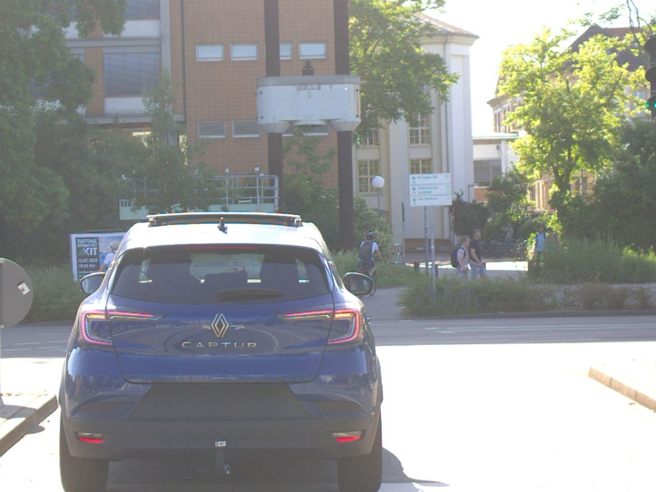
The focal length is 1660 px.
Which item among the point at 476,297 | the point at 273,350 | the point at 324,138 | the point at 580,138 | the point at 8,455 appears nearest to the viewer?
the point at 273,350

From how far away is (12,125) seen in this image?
167 ft

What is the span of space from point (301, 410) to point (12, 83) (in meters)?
44.8

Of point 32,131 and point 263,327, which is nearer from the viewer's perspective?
point 263,327

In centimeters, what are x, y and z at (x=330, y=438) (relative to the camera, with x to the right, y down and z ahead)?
(2, 98, 849)

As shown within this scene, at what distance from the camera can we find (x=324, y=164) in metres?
65.5

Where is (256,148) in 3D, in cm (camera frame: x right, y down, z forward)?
(-338, -460, 7823)

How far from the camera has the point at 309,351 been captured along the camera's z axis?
850 cm

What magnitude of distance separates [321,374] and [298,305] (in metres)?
0.38

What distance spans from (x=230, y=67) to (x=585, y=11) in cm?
1692

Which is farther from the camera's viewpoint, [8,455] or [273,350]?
[8,455]

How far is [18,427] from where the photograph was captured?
11.7 m

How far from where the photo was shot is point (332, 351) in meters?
8.55

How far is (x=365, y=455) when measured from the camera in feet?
28.2

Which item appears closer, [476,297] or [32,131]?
[476,297]

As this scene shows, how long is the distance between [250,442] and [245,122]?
7020 cm

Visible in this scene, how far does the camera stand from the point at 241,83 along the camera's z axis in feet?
256

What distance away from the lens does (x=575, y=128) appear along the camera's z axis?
74643 millimetres

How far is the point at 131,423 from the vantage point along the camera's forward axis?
27.5 ft

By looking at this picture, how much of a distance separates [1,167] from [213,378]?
154ft

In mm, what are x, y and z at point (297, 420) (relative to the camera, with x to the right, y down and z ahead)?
(-156, 889, 8507)

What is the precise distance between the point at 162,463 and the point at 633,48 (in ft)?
218

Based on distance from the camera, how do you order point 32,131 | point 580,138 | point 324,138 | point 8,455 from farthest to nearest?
1. point 580,138
2. point 324,138
3. point 32,131
4. point 8,455
